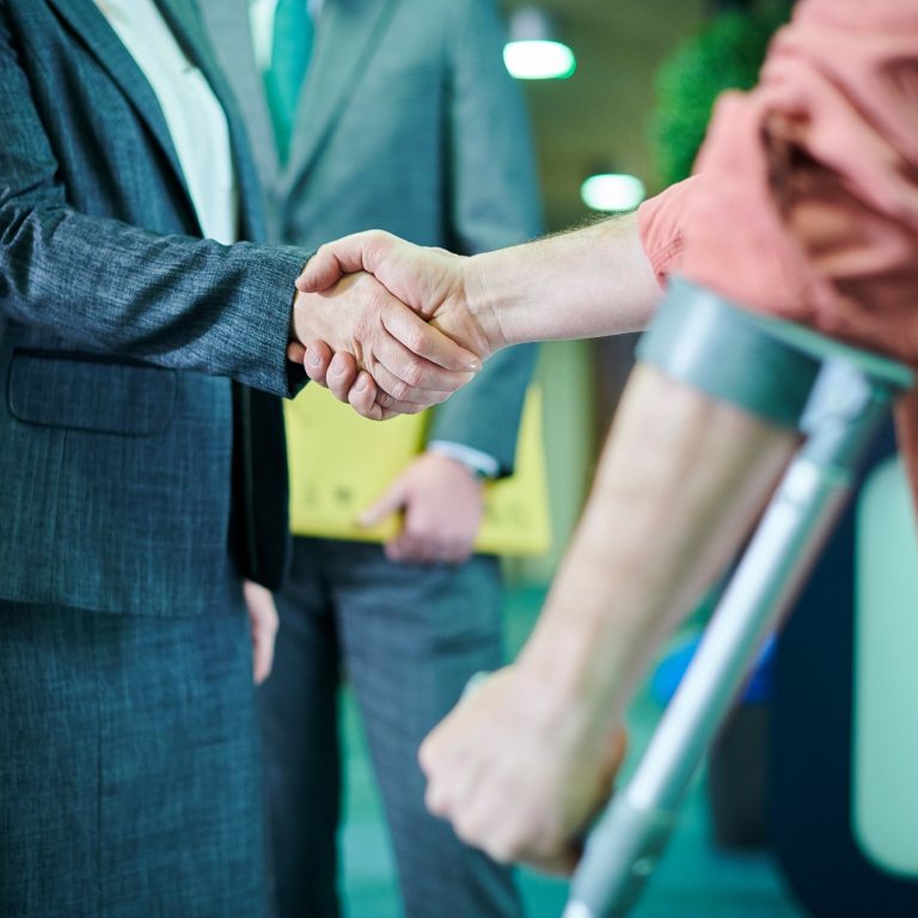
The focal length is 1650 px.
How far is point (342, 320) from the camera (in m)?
1.176
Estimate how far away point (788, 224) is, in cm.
83.5
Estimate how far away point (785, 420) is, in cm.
83.7
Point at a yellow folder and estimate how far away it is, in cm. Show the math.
Pixel: (385, 452)
Edge pixels: (289, 454), (548, 500)
Span in the image = sqrt((548 - 289)**2 + (500 - 454)**2) = 263 px
Actual span ~ 25.0 cm
Depth = focal length * actual span / span in the image = 1650 * 25.0 / 263 = 156.8 cm
